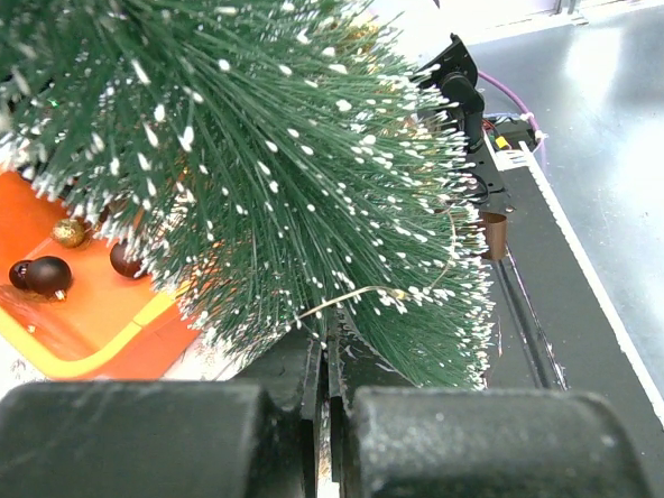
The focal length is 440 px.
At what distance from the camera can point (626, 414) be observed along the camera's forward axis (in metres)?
0.032

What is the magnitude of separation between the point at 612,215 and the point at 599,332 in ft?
0.479

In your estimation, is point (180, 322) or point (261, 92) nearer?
point (261, 92)

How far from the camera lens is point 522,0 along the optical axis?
736 millimetres

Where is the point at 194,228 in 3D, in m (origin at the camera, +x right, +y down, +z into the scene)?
(-0.030, -0.004, 0.095)

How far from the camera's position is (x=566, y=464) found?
3.0 cm

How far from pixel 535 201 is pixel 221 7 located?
1.567ft

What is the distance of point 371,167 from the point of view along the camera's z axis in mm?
99

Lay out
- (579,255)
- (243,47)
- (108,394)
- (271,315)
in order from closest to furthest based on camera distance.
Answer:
(108,394) → (243,47) → (271,315) → (579,255)

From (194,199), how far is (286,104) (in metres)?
0.027

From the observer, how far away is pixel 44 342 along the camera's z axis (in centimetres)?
37.3

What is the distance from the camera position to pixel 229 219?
3.71 inches

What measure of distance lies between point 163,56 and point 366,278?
64mm

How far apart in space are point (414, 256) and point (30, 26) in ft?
0.297

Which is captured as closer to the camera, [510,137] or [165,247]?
[165,247]

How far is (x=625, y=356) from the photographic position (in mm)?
363

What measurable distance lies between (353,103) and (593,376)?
0.363m

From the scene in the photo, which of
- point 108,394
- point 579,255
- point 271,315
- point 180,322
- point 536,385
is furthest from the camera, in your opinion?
point 579,255

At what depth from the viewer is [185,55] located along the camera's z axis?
0.076 meters

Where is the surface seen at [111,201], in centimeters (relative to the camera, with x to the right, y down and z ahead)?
(-4.5, -1.0, 8.8)

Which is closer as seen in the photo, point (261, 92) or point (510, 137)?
point (261, 92)

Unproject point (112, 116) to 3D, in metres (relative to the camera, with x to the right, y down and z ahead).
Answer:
(-0.040, -0.024, 0.079)

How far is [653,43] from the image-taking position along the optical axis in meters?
0.633
